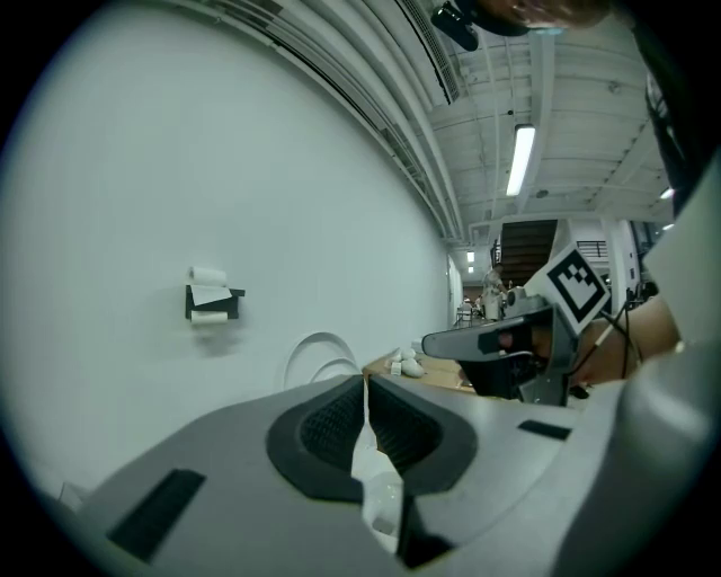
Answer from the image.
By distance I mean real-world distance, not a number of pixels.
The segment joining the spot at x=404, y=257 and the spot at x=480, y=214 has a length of one hundred one inches.
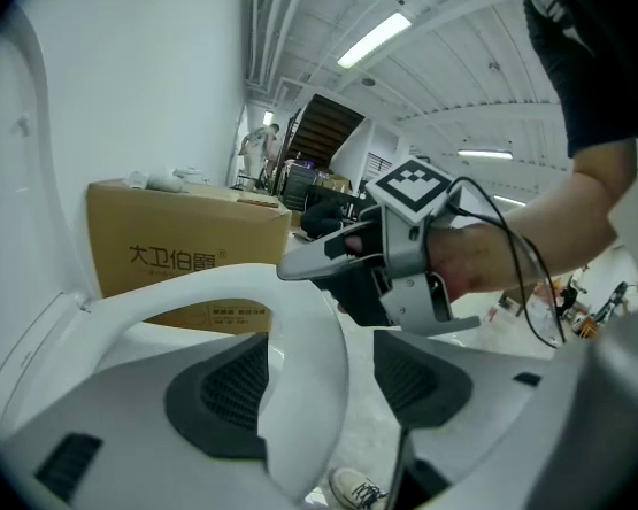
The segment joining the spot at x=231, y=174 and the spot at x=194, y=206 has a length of one hundred fifty-seven inches.
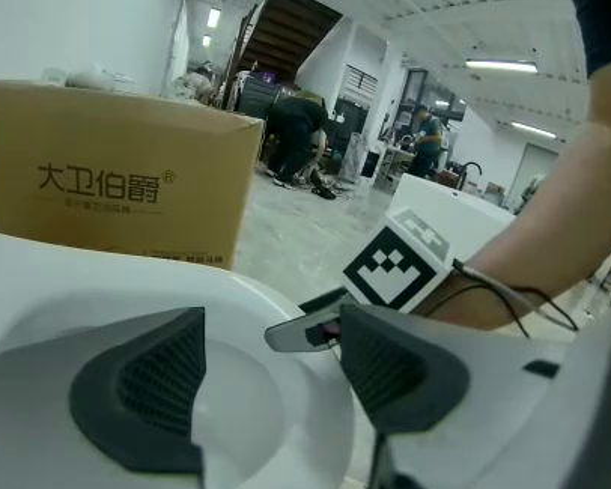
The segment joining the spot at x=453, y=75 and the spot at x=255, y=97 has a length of one hundred sixty-six inches.
